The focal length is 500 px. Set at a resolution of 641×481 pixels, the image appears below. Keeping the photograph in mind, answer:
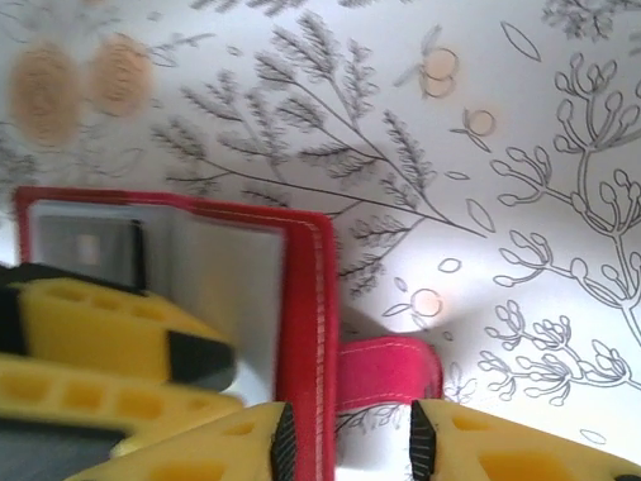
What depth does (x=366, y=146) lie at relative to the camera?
0.149 m

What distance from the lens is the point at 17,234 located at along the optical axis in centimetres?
21.3

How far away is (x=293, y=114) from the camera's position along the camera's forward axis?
0.519ft

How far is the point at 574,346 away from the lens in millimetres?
133

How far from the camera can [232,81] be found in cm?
16.6

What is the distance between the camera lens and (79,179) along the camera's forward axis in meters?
0.203

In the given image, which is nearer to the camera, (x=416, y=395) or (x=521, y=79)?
(x=521, y=79)

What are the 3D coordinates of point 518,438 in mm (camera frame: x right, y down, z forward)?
(29, 29, 72)

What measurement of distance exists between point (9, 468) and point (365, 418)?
103 mm

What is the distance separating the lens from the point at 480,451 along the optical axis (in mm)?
69

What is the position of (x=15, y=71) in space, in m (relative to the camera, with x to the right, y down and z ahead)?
(-0.126, -0.070, 0.209)

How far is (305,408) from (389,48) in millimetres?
110

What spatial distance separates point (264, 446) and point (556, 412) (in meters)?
0.102

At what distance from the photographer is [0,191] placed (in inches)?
8.86

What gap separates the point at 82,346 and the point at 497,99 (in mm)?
134

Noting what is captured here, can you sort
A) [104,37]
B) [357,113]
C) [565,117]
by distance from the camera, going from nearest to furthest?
[565,117] < [357,113] < [104,37]

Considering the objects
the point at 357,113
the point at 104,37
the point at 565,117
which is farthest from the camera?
the point at 104,37

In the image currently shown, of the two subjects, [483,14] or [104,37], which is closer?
[483,14]

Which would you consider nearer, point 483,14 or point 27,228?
point 483,14

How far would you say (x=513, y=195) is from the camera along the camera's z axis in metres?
0.134

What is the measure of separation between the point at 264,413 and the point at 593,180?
10.1 centimetres

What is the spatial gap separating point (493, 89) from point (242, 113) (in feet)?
0.265

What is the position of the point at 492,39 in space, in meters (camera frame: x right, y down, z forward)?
(0.046, -0.054, 0.130)
